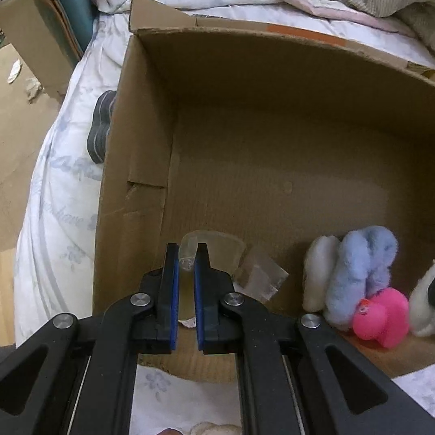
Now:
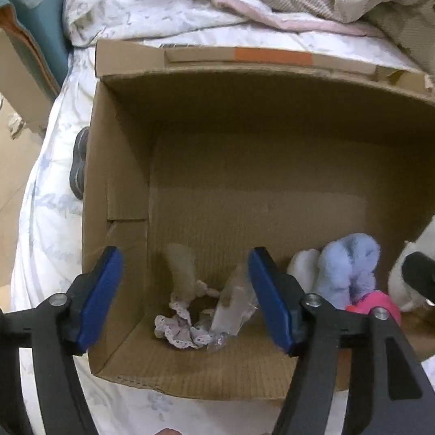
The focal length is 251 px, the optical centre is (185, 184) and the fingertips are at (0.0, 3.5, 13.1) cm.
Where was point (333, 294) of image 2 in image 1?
[350, 285]
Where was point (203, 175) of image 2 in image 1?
[228, 147]
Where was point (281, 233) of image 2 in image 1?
[302, 216]
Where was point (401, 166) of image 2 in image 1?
[423, 164]
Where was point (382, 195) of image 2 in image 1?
[404, 190]
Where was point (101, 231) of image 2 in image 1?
[120, 192]
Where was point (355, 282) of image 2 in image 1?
[371, 276]
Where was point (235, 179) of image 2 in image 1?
[260, 155]
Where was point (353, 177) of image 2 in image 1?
[378, 168]
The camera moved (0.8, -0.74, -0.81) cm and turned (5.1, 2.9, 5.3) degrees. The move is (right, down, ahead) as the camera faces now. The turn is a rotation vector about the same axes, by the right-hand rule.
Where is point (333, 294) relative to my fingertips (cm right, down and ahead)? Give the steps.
Match in image 1: (350, 285)
Lens distortion: too large to triangulate
Estimated depth ~ 14.4 cm
Right of the camera ~ 10.6 cm
Down from the camera ~ 7.9 cm
From the fingertips = (right, down, depth) - fingertips = (10.6, 7.9, 14.4) - (0.0, 3.5, 13.1) = (10.6, 4.4, 1.3) cm
Between the fingers? no
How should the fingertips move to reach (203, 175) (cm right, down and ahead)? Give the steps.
Match in image 1: (228, 147)
Lens distortion: small
With the camera's turn undone = (228, 147) rotated by (-5.1, -2.9, -5.3) degrees = (212, 167)
Disparity in x = 212 - 203 = 9 px, too small to triangulate
Estimated depth ~ 21.9 cm
Right of the camera = (x - centre x) * depth / focal length = (203 - 185) * 21.9 / 251 = 1.6 cm
Down from the camera = (y - centre y) * depth / focal length = (175 - 184) * 21.9 / 251 = -0.8 cm
From the fingertips = (right, down, depth) - fingertips = (1.6, -0.8, 21.9) - (0.0, 3.5, 13.1) = (1.6, -4.3, 8.8) cm
Between the fingers? no
